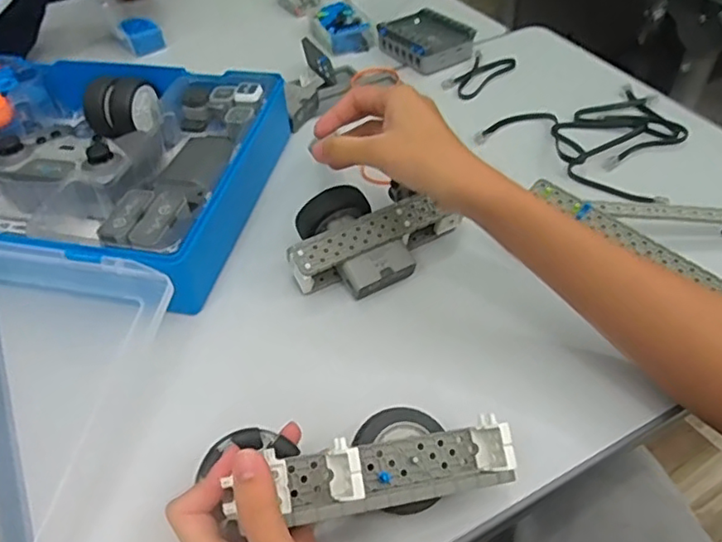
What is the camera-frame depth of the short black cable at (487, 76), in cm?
70.3
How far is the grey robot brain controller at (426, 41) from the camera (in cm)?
73.3
